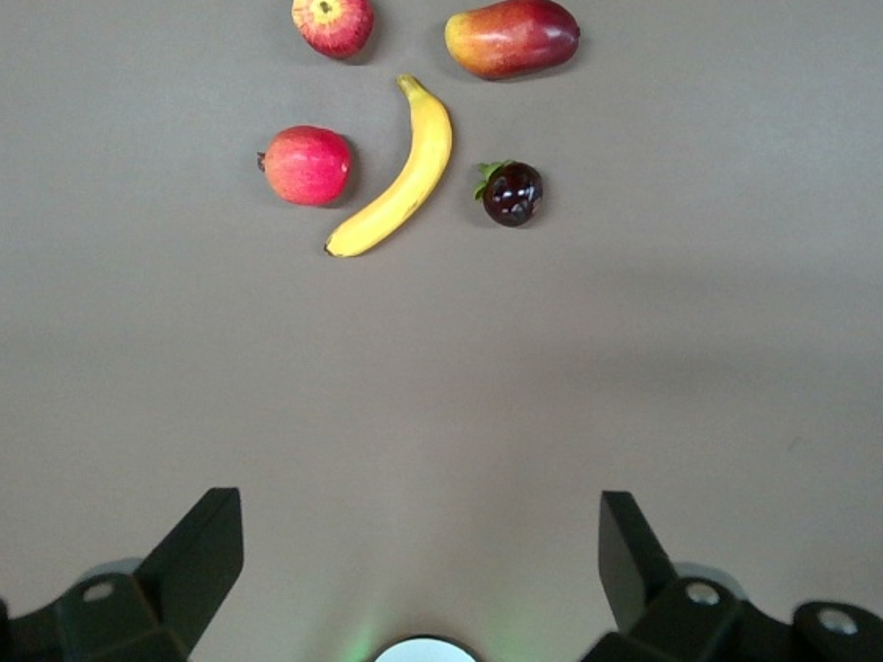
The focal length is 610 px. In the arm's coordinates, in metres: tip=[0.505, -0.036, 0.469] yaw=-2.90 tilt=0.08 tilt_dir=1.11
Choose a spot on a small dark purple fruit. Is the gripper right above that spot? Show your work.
Small dark purple fruit: at (510, 192)
Spot straight below the gripper: (470, 285)
Error right in the image ≈ 0.040 m
Error up in the image ≈ 0.094 m
Image right, in the arm's axes = (cos(yaw), sin(yaw)) = (cos(-2.90), sin(-2.90)) = (-0.971, -0.239)
Image up, in the arm's axes = (-sin(yaw), cos(yaw)) = (0.239, -0.971)
Move = error right × image right + error up × image up = 0.040 × (-0.971, -0.239) + 0.094 × (0.239, -0.971) = (-0.016, -0.101) m
Target = tip + move = (0.505, -0.036) + (-0.016, -0.101) = (0.489, -0.137) m
Distance to move = √((-0.016)² + (-0.101)²) = 0.102 m
Lined up (within 0.02 m)? 0.102 ≥ 0.02, so no
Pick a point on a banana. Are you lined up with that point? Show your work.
Banana: at (392, 207)
Spot straight below the gripper: (470, 285)
Error right in the image ≈ -0.073 m
Error up in the image ≈ 0.082 m
Image right, in the arm's axes = (cos(yaw), sin(yaw)) = (cos(-2.90), sin(-2.90)) = (-0.971, -0.239)
Image up, in the arm's axes = (-sin(yaw), cos(yaw)) = (0.239, -0.971)
Move = error right × image right + error up × image up = -0.073 × (-0.971, -0.239) + 0.082 × (0.239, -0.971) = (0.090, -0.062) m
Target = tip + move = (0.505, -0.036) + (0.090, -0.062) = (0.595, -0.098) m
Distance to move = √(0.090² + (-0.062)²) = 0.109 m
Lined up (within 0.02 m)? 0.109 ≥ 0.02, so no
